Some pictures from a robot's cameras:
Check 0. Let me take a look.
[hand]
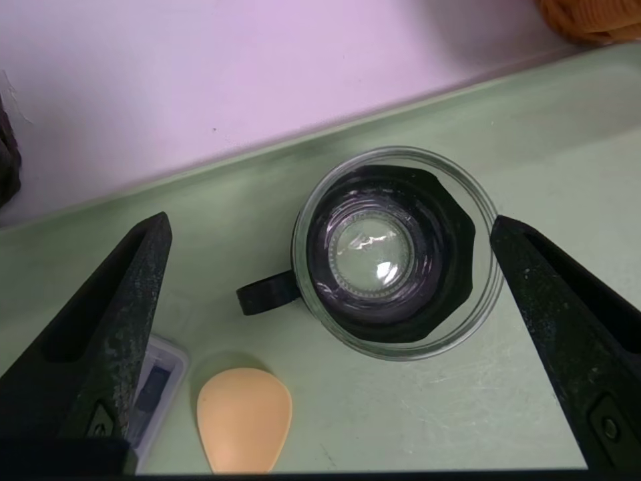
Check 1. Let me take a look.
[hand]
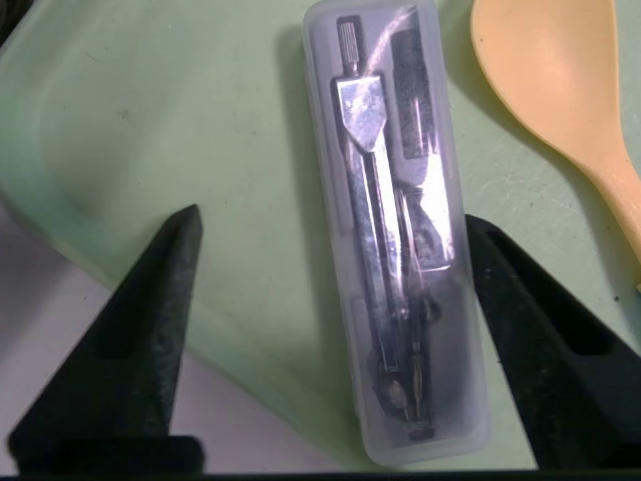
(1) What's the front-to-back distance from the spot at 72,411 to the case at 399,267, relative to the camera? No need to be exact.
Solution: 2 inches.
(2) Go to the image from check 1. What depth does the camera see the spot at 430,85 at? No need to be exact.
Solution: 4 inches.
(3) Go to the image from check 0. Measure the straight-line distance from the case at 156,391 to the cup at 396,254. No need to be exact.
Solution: 5 inches.
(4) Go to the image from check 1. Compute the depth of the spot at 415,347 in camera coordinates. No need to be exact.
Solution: 4 inches.
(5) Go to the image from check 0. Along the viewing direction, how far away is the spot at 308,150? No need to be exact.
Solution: 8 inches.
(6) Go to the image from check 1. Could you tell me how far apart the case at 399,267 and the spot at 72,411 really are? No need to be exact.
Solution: 3 inches.
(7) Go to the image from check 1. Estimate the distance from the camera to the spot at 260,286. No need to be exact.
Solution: 5 inches.
